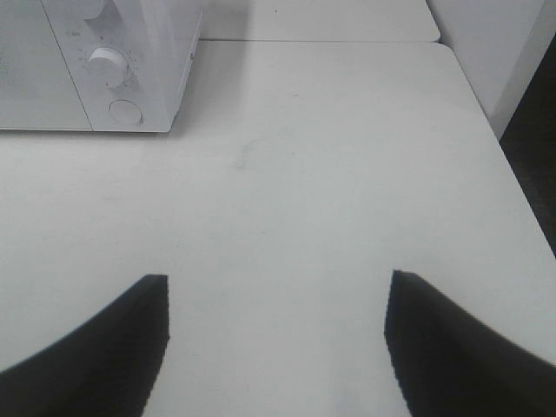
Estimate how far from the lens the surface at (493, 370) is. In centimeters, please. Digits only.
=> 7.2
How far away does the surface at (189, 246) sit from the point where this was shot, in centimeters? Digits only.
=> 43.5
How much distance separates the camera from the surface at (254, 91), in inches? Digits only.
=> 24.1
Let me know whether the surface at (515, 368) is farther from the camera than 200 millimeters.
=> nope
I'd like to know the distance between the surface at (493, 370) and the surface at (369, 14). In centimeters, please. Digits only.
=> 78.6
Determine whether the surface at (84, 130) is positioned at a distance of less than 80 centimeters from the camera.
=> yep
